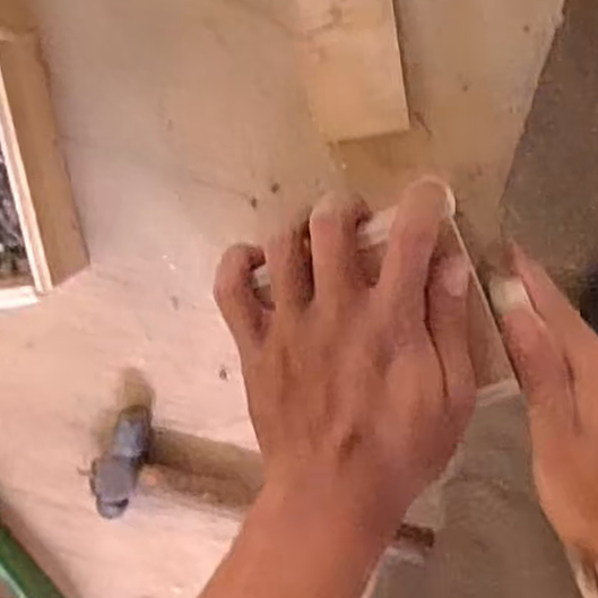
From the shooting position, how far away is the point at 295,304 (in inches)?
14.99

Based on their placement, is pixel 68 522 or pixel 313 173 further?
pixel 68 522

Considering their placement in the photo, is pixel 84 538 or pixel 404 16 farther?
pixel 84 538

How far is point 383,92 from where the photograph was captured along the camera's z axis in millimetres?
406

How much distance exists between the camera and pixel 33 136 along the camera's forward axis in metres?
0.433

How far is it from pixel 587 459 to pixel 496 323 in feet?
0.241

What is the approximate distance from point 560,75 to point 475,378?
85.3 centimetres

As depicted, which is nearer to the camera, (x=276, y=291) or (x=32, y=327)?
(x=276, y=291)

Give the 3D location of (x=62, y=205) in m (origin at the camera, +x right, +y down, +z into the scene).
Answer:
(-0.120, -0.049, 0.444)

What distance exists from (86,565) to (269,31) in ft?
1.058

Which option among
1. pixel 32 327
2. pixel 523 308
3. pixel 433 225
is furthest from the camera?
pixel 32 327

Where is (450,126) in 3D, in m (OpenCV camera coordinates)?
(0.076, -0.087, 0.411)

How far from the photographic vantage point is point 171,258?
45.1cm

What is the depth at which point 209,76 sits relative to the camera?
0.422m

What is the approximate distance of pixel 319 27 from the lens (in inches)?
15.71

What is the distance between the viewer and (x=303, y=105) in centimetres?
41.8

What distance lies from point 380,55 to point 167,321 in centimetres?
17.9

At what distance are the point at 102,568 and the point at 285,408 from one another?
204 mm

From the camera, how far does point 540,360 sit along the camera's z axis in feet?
1.256

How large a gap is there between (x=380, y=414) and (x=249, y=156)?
0.499 feet

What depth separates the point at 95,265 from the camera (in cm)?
45.3

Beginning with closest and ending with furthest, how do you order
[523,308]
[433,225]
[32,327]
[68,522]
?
1. [433,225]
2. [523,308]
3. [32,327]
4. [68,522]

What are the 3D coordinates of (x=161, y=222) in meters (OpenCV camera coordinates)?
(-0.071, -0.041, 0.447)
